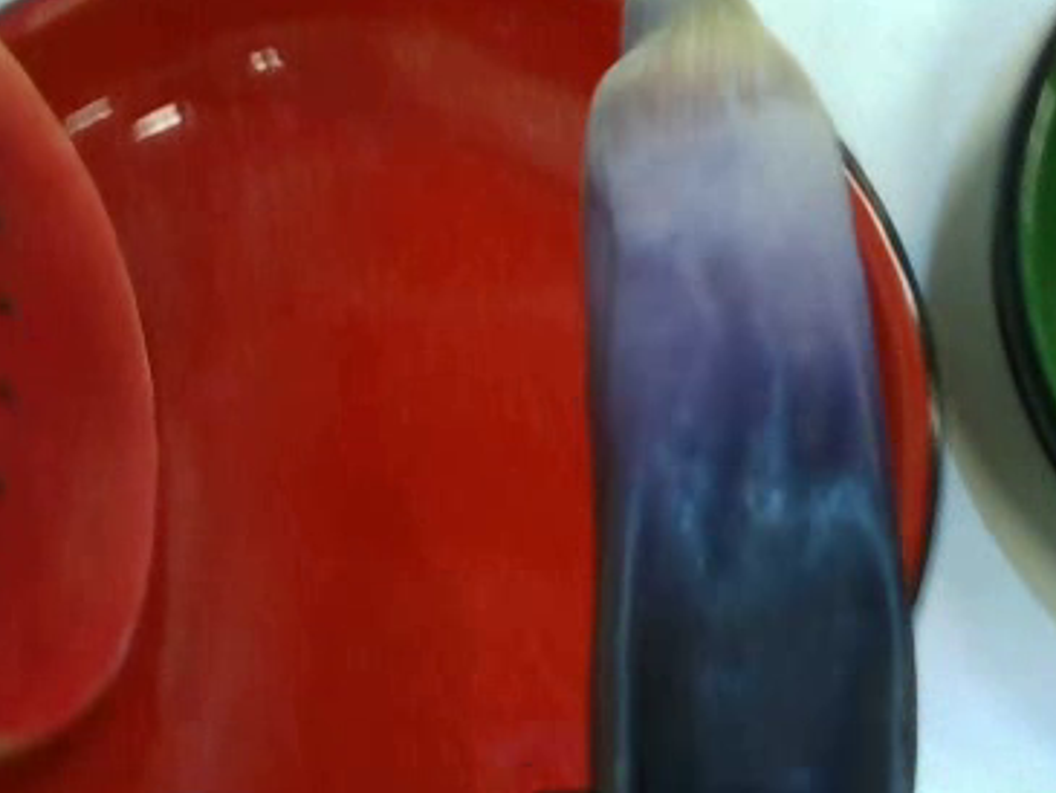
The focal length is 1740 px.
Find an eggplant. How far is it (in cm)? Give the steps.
Pixel: (742, 638)
Opposite edges: (599, 546), (894, 542)
Span in pixels = √((894 - 599)² + (546 - 542)²) = 295 px
Real span ≈ 2.5 cm
Depth = focal length · real span / span in pixels = 1740 · 2.5 / 295 = 14.7 cm
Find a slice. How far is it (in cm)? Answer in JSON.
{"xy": [4, 539], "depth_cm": 32.4}
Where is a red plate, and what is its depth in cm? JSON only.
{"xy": [337, 672], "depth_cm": 37.2}
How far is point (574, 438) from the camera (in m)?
0.384
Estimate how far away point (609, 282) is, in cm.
15.9
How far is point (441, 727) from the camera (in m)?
0.366
